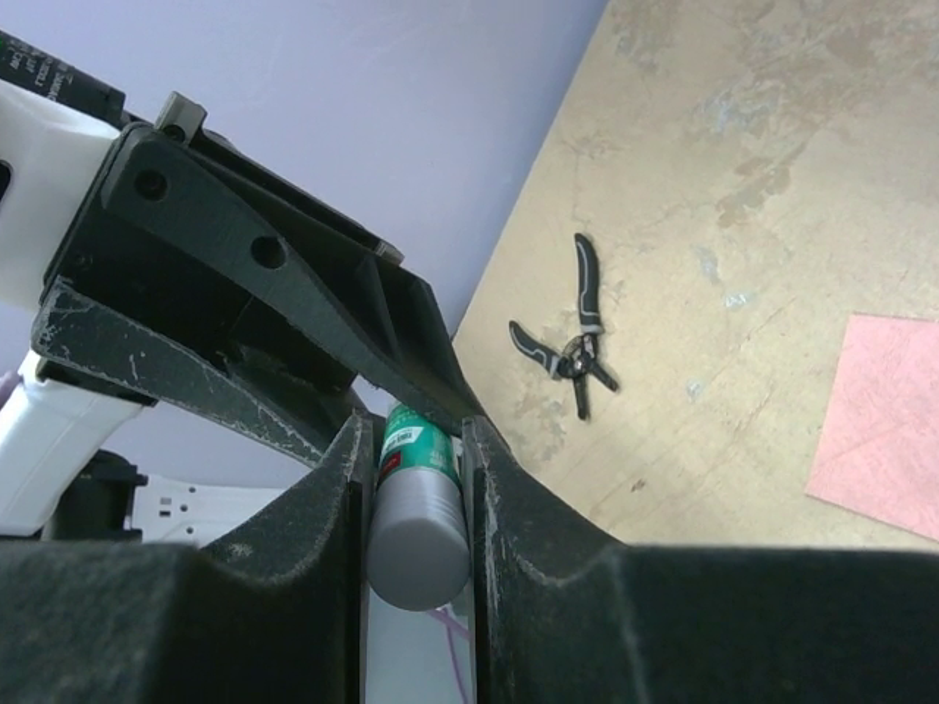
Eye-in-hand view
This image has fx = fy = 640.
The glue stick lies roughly 0.030 m from the fingertips.
